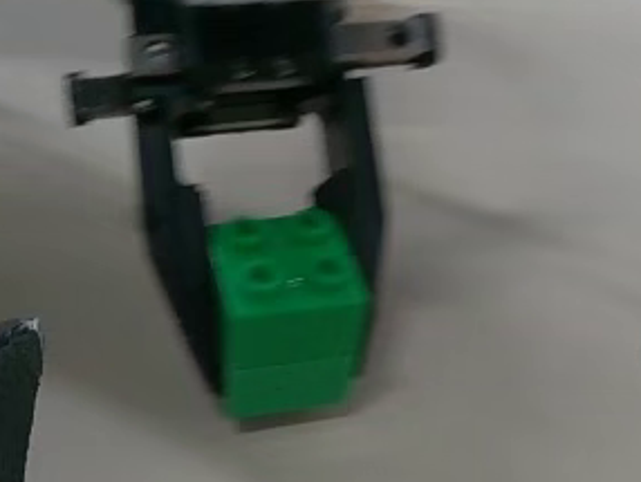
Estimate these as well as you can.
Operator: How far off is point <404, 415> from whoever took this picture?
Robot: It's 22.7 cm away.
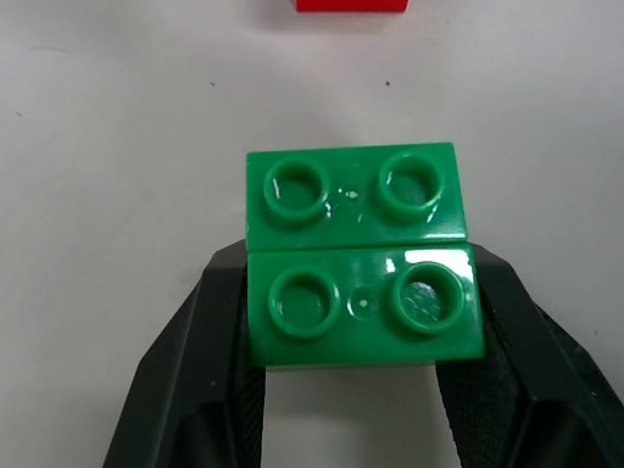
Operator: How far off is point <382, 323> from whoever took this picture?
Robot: It's 7.1 cm away.
